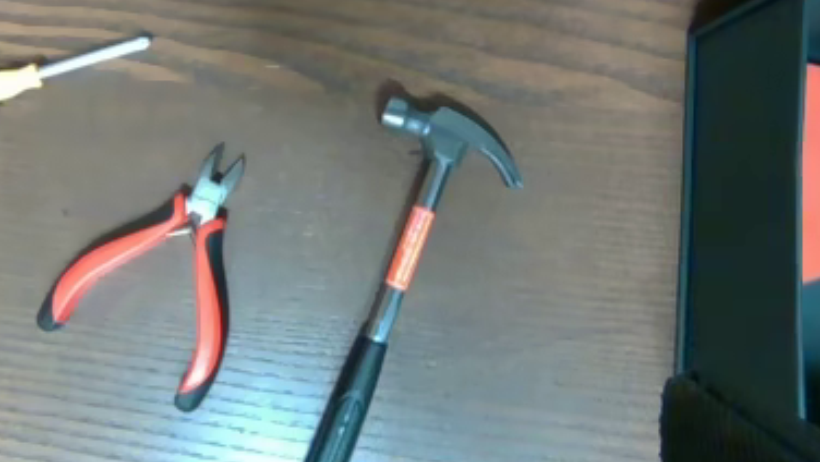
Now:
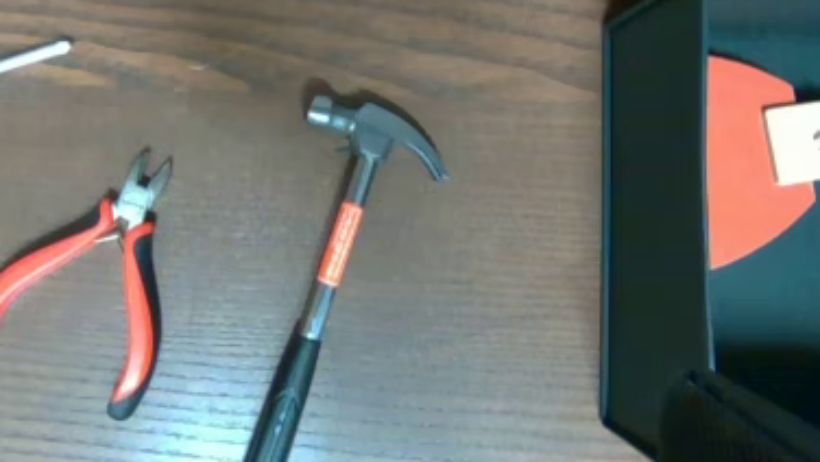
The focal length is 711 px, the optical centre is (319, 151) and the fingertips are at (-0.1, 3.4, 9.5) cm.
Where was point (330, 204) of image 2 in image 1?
[401, 207]
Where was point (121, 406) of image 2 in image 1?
[187, 398]
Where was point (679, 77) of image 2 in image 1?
[772, 90]
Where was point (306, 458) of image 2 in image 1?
[368, 461]
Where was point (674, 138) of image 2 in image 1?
[766, 152]
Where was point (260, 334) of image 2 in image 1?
[326, 334]
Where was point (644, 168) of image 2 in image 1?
[730, 182]
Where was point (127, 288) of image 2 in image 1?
[197, 282]
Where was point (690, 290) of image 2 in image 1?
[777, 311]
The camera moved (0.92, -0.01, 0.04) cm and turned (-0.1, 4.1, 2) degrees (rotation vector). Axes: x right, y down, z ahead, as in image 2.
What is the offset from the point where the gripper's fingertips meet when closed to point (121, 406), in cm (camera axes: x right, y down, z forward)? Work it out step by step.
Match in image 1: (187, 398)
Lens distortion: small
Corrected for the turn = (187, 398) rotated by (0.1, -4.1, -2) degrees = (143, 406)
Disparity in x = 143 - 121 = 22 px
Pixels from centre = 143 - 319 = -176 px
Depth = (focal length × move right - pixels from centre × move ahead) / disparity = (711 × 0.92 - (-176) × 0.04) / 22 = (654.12 - (-7.04)) / 22 = 661.16 / 22 = 30.1 cm
Right of the camera = (x - centre x) × depth / focal length = (121 - 319) × 30.1 / 711 = -8.4 cm
Down from the camera = (y - centre y) × depth / focal length = (406 - 151) × 30.1 / 711 = 10.8 cm
From the fingertips = (right, down, depth) - fingertips = (-8.4, 10.8, 30.1) - (-0.1, 3.4, 9.5) = (-8.3, 7.4, 20.6) cm
Would closing now pinch that exact spot? no
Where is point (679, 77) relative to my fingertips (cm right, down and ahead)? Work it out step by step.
Match in image 1: (772, 90)
Lens distortion: small, but the shift is too small to rely on once the turn is undone
Depth by eye ≈ 26.3 cm
Right of the camera = (x - centre x) × depth / focal length = (679 - 319) × 26.3 / 711 = 13.3 cm
Down from the camera = (y - centre y) × depth / focal length = (77 - 151) × 26.3 / 711 = -2.7 cm
From the fingertips = (right, down, depth) - fingertips = (13.3, -2.7, 26.3) - (-0.1, 3.4, 9.5) = (13.4, -6.1, 16.8) cm
Would closing now pinch that exact spot? no
